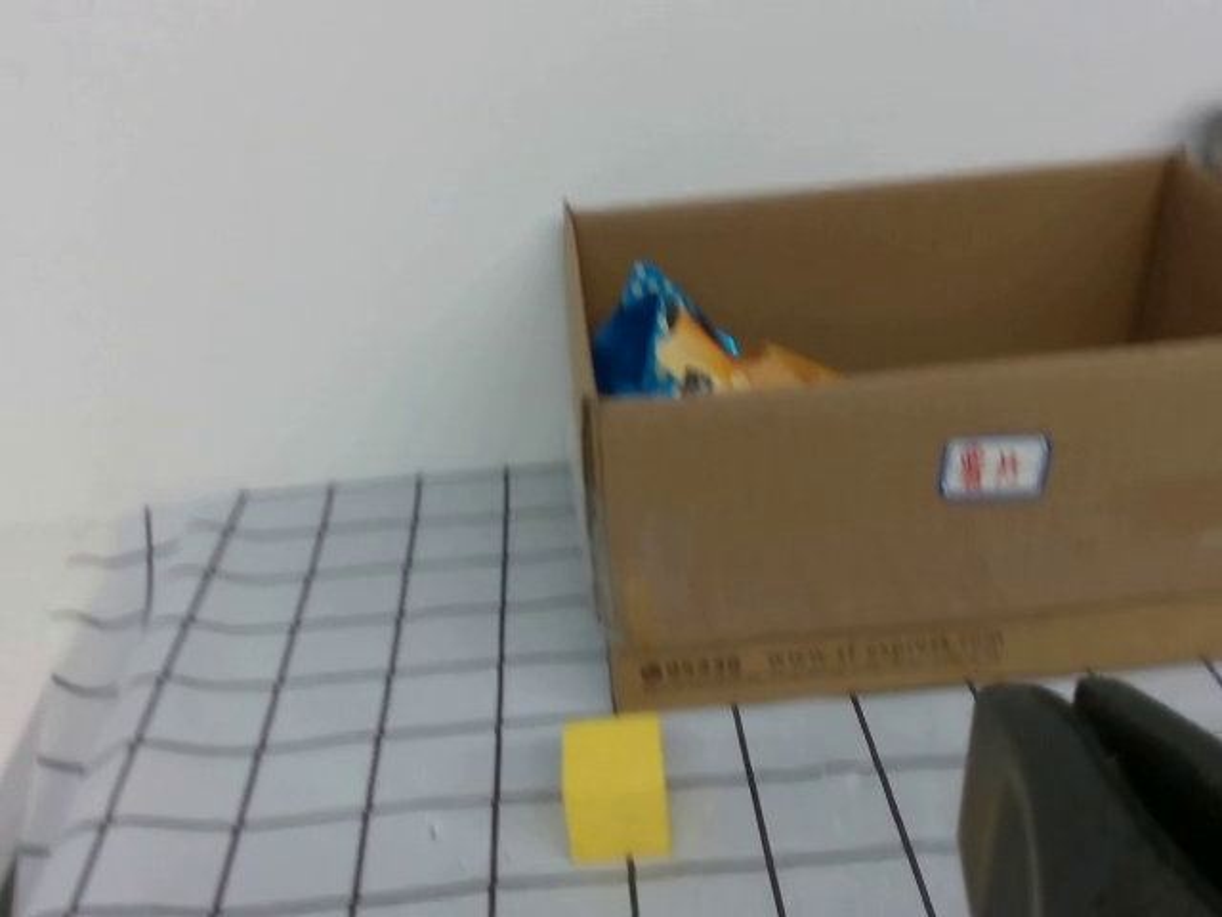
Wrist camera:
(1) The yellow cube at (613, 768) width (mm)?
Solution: 35 mm
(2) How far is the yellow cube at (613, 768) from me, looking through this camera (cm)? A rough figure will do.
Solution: 41 cm
